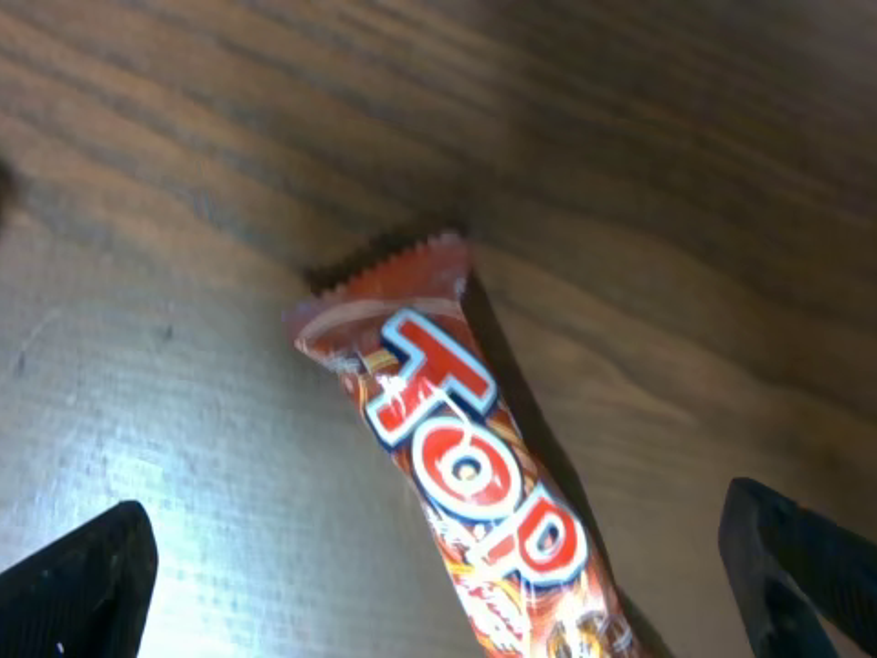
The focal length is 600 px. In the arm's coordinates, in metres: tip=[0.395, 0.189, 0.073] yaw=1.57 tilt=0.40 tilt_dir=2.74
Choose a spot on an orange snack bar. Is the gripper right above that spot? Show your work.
Orange snack bar: pixel (472, 485)
Where the gripper would land: (384, 447)
Error right in the image ~ 0.022 m
Error up in the image ~ -0.010 m
Image right, in the arm's axes = (cos(yaw), sin(yaw)) = (cos(1.57), sin(1.57)) = (0.001, 1.000)
Image up, in the arm's axes = (-sin(yaw), cos(yaw)) = (-1.000, 0.001)
Move = error right * image right + error up * image up = 0.022 * (0.001, 1.000) + (-0.010) * (-1.000, 0.001) = (0.010, 0.022) m
Goal = tip + move = (0.395, 0.189) + (0.010, 0.022) = (0.405, 0.211) m
Distance to move = sqrt(0.010**2 + 0.022**2) = 0.024 m
Lined up (within 0.02 m)? 0.024 >= 0.02, so no
